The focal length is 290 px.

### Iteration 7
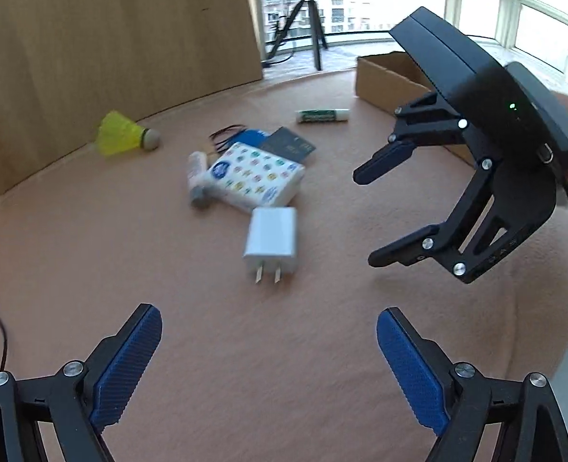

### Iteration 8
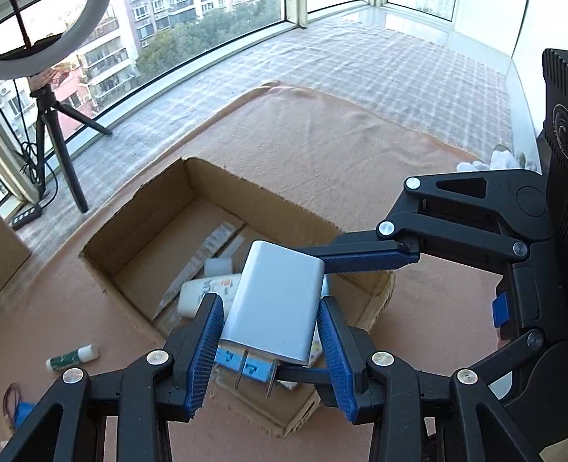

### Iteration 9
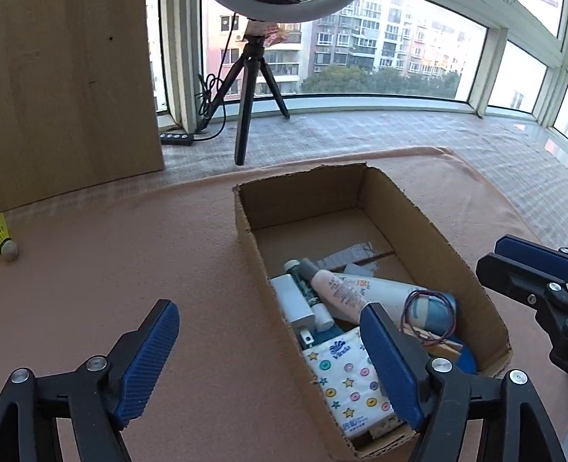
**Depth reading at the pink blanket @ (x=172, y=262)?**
Approximately 11.4 in.

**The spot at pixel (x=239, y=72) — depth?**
It's roughly 16.1 in from the lens.

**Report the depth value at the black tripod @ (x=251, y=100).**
It's about 15.7 in away.

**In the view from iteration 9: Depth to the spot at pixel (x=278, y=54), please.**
Its depth is about 20.1 in.

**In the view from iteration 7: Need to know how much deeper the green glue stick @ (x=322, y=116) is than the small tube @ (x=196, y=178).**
About 3.5 in.

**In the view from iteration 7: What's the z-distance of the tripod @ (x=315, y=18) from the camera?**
That's 18.8 in.

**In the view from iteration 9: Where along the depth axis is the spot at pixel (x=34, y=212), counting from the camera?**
I'd say 12.6 in.

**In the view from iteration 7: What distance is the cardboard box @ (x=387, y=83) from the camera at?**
Roughly 13.6 in.

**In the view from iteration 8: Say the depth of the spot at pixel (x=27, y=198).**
Roughly 14.4 in from the viewpoint.

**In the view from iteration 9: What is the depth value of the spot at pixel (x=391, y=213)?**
About 12.3 in from the camera.

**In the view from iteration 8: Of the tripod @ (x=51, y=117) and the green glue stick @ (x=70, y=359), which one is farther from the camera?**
The tripod.

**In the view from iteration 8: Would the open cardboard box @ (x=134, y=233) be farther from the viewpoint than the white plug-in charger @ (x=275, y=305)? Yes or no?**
yes

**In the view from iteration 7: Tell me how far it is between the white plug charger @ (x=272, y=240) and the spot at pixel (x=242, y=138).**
roughly 6.3 in

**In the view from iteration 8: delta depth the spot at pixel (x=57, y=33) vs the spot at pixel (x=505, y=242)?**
4.8 in, approximately.

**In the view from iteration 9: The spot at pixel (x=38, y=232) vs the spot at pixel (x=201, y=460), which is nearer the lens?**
The spot at pixel (x=201, y=460) is closer to the camera.

